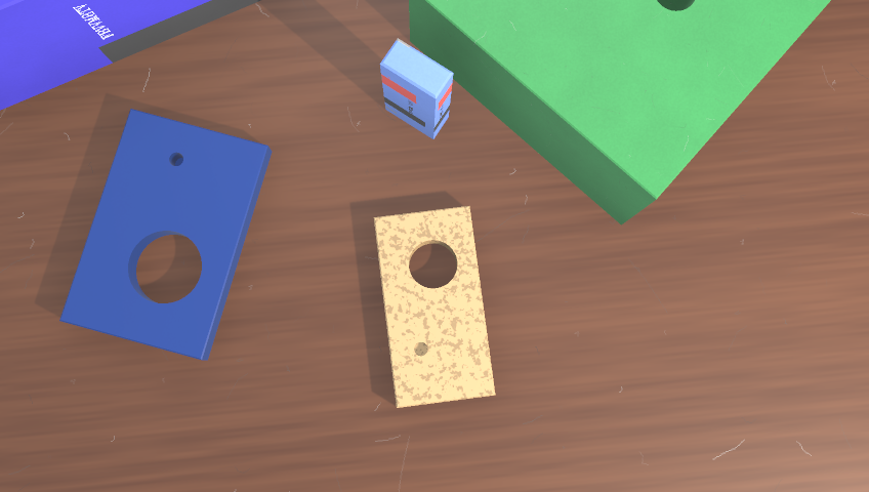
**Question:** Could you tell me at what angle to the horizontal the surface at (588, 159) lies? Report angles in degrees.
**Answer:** 90

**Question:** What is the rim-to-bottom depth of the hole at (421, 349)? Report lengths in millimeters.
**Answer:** 3

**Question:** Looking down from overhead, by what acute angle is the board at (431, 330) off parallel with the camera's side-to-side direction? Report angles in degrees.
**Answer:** 83

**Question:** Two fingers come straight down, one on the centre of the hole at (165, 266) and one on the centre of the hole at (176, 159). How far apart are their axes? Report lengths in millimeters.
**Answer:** 41

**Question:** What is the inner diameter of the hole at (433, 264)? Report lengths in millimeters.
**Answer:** 18

